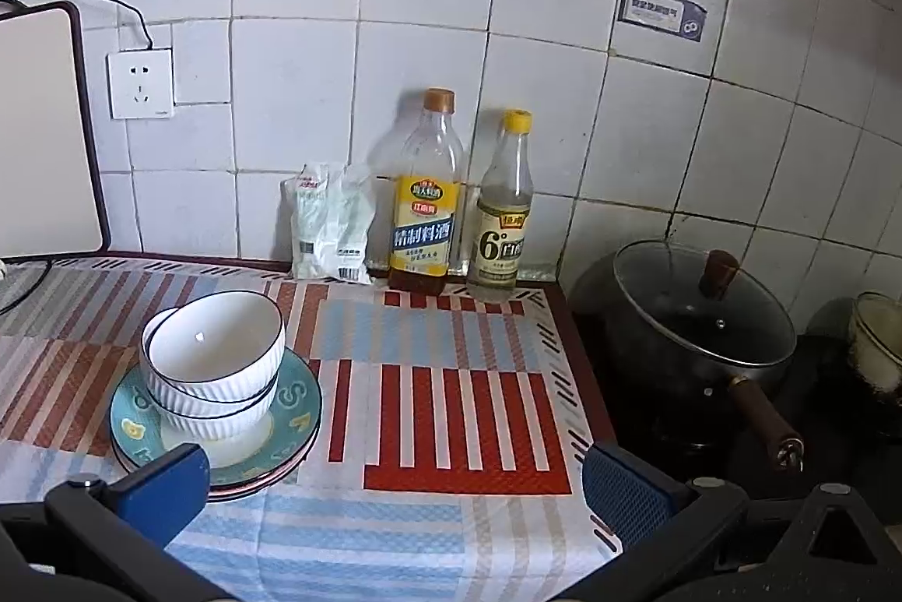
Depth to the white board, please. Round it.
0.57 m

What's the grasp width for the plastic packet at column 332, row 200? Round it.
0.10 m

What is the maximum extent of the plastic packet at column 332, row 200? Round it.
0.14 m

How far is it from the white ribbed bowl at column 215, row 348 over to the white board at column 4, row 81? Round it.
0.49 m

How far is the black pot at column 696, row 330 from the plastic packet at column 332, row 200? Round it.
0.46 m

